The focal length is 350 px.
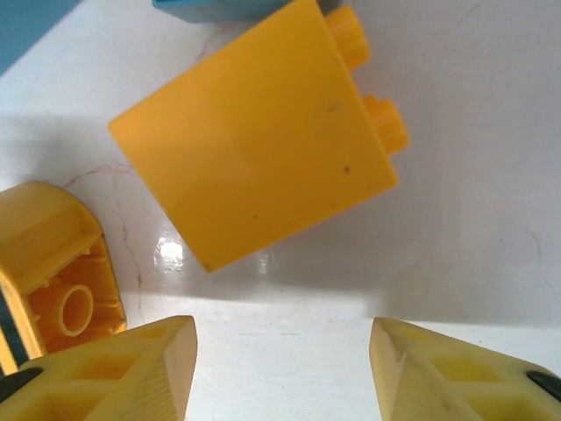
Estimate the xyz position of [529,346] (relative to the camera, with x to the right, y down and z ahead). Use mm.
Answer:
(74, 40, 100)

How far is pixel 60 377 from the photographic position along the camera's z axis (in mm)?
61

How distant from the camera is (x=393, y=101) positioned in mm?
80

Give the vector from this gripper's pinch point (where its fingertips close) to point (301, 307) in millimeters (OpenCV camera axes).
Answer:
(5, -5, 9)

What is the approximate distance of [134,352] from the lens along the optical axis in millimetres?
71

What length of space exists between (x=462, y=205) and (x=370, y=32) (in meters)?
0.05

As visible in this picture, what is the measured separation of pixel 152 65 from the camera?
82 millimetres

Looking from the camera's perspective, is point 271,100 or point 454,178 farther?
point 454,178

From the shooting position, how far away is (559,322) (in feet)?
0.32

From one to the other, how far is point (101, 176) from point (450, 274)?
99mm

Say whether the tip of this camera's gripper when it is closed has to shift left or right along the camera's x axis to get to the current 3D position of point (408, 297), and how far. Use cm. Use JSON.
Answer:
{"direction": "right", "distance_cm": 3.6}

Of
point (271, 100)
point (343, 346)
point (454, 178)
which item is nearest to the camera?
point (271, 100)

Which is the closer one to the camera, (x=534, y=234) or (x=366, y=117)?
(x=366, y=117)

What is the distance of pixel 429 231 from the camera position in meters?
0.09

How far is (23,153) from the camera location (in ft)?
0.31

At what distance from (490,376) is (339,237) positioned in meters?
0.04

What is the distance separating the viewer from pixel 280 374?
0.370 feet

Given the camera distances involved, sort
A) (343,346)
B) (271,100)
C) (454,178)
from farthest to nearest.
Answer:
(343,346)
(454,178)
(271,100)

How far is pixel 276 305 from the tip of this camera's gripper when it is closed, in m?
0.01

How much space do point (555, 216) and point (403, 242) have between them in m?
0.04

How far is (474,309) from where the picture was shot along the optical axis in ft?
0.32

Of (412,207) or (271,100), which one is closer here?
(271,100)

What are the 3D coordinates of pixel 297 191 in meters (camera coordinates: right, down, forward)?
(0.004, -0.004, 0.069)

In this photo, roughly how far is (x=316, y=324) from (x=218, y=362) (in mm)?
36

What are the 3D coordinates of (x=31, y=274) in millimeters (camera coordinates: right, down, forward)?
(-54, 14, 75)

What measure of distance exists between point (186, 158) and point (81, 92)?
4.1 centimetres

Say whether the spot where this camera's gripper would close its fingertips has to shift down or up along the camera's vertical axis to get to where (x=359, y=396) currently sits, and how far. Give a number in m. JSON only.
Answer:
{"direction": "down", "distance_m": 0.028}
